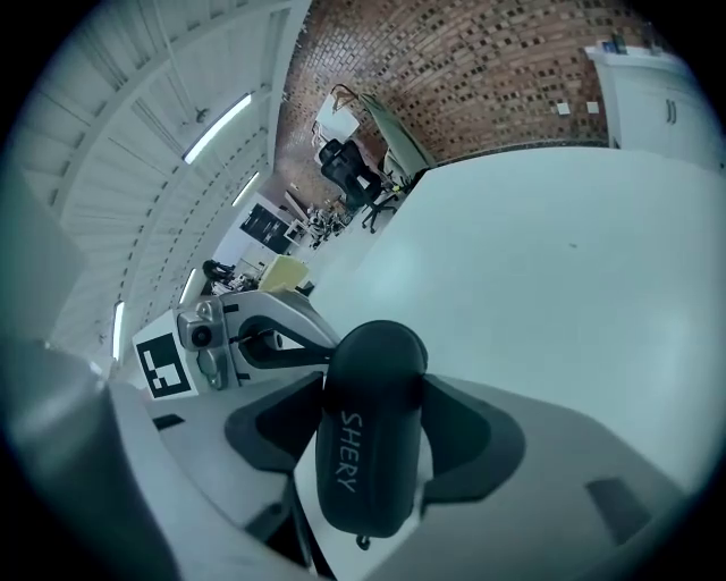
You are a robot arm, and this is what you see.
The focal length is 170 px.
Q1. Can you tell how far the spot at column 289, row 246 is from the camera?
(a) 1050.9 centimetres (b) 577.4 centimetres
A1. b

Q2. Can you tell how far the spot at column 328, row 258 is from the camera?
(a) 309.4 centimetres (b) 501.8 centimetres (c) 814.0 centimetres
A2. a

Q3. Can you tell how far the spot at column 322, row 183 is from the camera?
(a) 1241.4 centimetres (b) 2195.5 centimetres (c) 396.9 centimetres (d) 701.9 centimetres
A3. c

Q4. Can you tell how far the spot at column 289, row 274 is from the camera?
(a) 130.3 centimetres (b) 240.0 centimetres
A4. b

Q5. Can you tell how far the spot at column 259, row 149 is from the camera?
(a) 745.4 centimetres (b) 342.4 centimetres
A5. b

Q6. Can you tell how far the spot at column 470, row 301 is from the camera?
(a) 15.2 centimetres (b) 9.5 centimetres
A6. a

